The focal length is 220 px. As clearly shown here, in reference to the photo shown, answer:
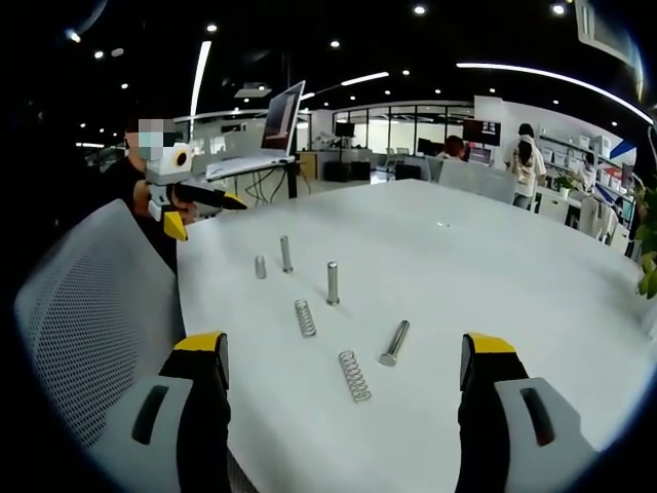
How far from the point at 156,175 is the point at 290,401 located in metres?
0.331

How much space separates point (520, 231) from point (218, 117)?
6231 millimetres

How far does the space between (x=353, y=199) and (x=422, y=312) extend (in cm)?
57.1

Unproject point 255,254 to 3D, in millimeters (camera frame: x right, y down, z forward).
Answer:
(-155, 24, 396)

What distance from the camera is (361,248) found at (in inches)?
16.45

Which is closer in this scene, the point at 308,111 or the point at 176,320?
the point at 176,320

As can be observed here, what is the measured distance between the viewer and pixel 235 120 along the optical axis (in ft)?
15.025

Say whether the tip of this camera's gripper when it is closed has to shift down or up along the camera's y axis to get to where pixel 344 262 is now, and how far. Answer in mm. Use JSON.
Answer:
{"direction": "up", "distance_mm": 27}

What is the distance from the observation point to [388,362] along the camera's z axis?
18.7cm

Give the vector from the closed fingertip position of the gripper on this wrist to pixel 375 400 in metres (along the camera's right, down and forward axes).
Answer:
(0.030, 0.075, 0.024)

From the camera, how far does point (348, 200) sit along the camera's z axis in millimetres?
743

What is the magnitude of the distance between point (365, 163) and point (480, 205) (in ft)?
15.754

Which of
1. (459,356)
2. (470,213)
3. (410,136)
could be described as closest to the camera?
(459,356)

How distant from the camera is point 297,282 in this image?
0.314 meters

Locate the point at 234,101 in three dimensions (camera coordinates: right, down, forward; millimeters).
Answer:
(-2633, -3640, 4308)

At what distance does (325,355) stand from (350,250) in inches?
9.37

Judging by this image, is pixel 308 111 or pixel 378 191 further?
pixel 308 111

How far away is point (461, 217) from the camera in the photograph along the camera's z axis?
61.0 centimetres

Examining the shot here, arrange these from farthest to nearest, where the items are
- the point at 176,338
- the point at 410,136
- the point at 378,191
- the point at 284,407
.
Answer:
the point at 410,136, the point at 378,191, the point at 176,338, the point at 284,407

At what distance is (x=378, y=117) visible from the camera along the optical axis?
5.126 meters

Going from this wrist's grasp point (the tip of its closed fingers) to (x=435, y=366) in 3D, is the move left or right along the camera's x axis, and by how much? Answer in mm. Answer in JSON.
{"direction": "right", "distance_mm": 96}

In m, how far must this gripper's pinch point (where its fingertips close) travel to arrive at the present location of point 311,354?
0.095

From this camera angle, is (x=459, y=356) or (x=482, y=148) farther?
(x=482, y=148)

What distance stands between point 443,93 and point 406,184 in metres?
4.740

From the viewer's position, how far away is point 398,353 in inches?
7.66

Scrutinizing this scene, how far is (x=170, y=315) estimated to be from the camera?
23.0 centimetres

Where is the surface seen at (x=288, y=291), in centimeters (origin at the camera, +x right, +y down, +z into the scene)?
(-6.6, 6.9, 29.5)
